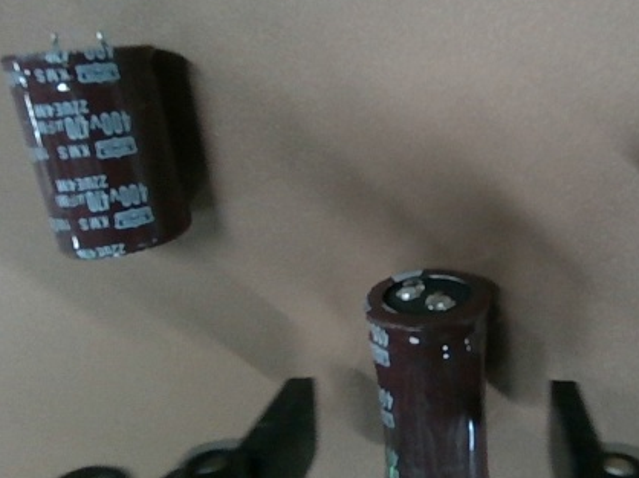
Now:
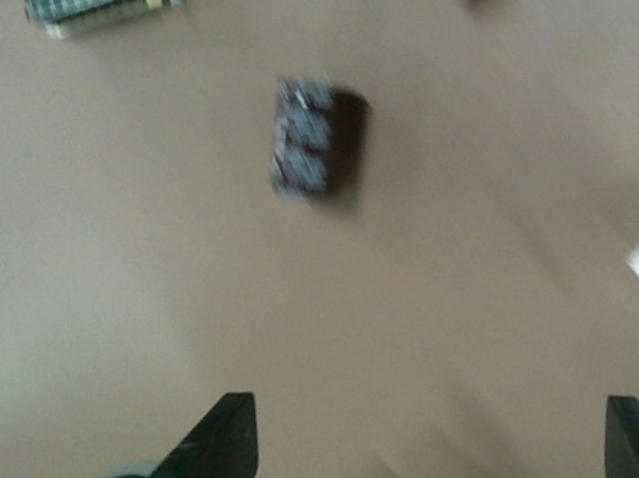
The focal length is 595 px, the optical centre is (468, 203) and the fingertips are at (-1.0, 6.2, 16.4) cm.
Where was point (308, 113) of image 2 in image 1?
[83, 108]
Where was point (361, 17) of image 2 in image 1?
out of view
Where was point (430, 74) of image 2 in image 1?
out of view
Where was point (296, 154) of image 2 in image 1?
[88, 186]
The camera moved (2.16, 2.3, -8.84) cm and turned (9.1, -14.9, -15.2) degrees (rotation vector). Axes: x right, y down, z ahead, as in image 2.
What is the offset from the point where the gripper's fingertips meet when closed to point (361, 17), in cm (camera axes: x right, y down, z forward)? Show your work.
In image 1: out of view, so can't triangulate
Estimated depth ≈ 24.9 cm
Right of the camera = (x − centre x) × depth ÷ focal length = (361 − 468) × 24.9 ÷ 595 = -4.5 cm
Down from the camera = (y − centre y) × depth ÷ focal length = (17 − 203) × 24.9 ÷ 595 = -7.8 cm
From the fingertips = (right, down, depth) − fingertips = (-4.5, -7.8, 24.9) − (-1.0, 6.2, 16.4) = (-3.5, -14.0, 8.5) cm
Is that point where the fingertips would close? no
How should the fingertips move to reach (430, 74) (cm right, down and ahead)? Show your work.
In image 1: out of view, so can't triangulate
Estimated depth ≈ 23.9 cm
Right of the camera = (x − centre x) × depth ÷ focal length = (430 − 468) × 23.9 ÷ 595 = -1.5 cm
Down from the camera = (y − centre y) × depth ÷ focal length = (74 − 203) × 23.9 ÷ 595 = -5.2 cm
From the fingertips = (right, down, depth) − fingertips = (-1.5, -5.2, 23.9) − (-1.0, 6.2, 16.4) = (-0.5, -11.4, 7.5) cm
Is that point where the fingertips would close? no
